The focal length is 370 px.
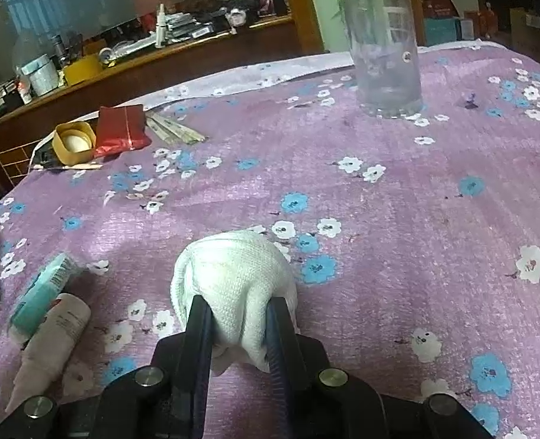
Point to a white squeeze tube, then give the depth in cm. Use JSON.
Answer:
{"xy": [51, 347], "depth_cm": 19.7}

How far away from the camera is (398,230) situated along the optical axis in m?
0.25

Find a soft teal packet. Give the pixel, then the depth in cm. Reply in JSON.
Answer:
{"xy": [45, 288], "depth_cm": 22.3}

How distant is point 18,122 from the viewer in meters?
0.90

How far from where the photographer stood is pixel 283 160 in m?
0.37

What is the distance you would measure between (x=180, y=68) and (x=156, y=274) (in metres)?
0.65

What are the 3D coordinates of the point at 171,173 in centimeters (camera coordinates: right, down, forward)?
(-11.2, -5.3, 40.2)

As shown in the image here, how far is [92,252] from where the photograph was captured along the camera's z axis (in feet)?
1.01

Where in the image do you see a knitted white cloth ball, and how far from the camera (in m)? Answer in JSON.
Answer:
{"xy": [232, 276], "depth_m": 0.117}

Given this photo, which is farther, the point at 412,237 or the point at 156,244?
the point at 156,244

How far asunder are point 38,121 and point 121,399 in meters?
1.09

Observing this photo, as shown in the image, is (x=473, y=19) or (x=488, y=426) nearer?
(x=488, y=426)

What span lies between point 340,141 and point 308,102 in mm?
135

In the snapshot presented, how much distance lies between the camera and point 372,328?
192 mm

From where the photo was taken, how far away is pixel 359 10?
35.6cm

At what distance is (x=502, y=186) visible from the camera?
0.25m

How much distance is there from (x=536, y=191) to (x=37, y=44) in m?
1.31

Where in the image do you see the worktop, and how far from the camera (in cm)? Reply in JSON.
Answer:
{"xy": [447, 230], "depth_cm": 23.5}

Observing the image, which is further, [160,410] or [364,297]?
[364,297]

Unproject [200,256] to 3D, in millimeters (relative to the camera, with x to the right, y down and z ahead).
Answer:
(-24, 13, 127)

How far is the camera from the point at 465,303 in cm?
18.5
